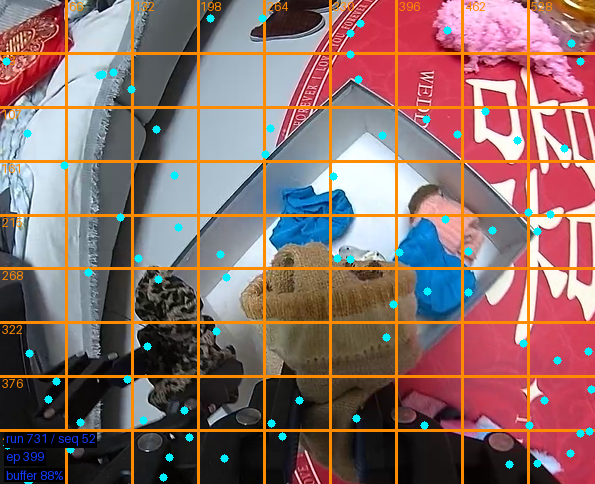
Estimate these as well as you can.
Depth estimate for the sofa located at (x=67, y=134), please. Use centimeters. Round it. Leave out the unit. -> 65
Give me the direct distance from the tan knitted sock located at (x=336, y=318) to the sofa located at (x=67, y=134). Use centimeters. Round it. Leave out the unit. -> 88
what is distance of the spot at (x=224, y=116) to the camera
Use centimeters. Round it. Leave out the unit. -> 99
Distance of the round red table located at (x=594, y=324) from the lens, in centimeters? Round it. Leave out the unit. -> 23
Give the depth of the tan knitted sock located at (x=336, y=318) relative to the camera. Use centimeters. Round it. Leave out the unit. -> 8
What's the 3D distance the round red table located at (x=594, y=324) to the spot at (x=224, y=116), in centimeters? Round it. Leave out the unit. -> 106
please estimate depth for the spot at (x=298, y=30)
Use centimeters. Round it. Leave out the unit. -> 95
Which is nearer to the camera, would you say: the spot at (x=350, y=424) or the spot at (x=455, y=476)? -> spot at (x=455, y=476)
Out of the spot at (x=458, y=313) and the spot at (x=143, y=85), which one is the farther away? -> spot at (x=143, y=85)
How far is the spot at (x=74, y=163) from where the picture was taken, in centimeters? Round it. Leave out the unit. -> 66
